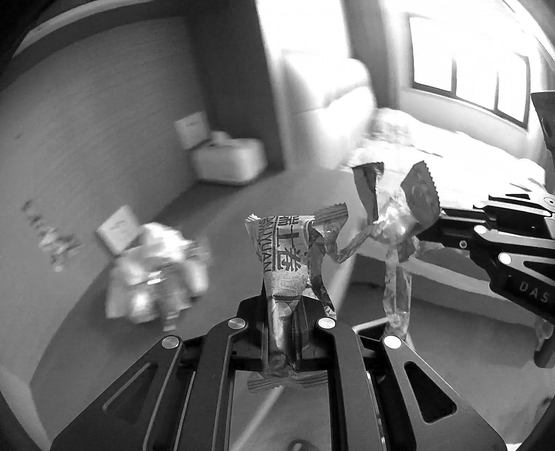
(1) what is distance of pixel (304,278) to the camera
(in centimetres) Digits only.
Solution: 9.2
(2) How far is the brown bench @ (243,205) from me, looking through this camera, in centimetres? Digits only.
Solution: 44.5
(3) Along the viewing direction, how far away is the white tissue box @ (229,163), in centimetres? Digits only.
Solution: 46.5
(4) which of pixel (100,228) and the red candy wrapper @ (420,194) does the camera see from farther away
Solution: pixel (100,228)
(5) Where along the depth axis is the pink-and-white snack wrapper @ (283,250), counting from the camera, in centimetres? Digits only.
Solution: 9.7
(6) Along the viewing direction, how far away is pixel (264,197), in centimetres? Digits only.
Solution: 45.6
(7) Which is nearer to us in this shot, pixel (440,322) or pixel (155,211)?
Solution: pixel (155,211)
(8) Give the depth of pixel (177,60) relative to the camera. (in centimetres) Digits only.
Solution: 36.3
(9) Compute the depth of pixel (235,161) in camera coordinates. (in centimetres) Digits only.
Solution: 45.6
